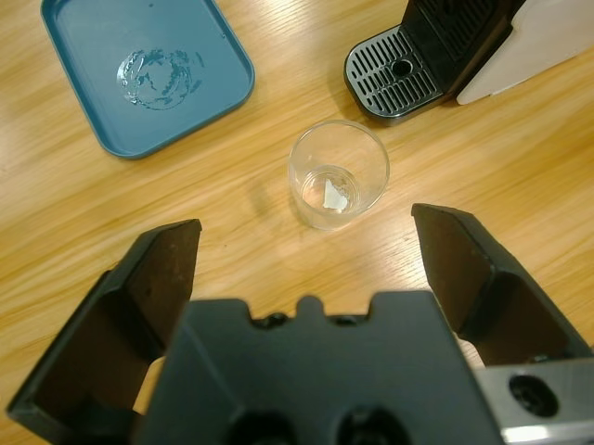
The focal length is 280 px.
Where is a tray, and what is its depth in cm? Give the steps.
Pixel: (155, 69)
Opposite edges: (73, 88), (223, 17)
Size in pixels = √((223 - 73)² + (88 - 17)²) = 166 px
Real size ≈ 17.1 cm
Depth = focal length × real size / size in pixels = 280 × 17.1 / 166 = 28.8 cm
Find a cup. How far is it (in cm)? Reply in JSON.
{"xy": [330, 199], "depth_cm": 27.2}
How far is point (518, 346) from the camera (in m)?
0.071
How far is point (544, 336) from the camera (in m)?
0.064
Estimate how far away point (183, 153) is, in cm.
27.8
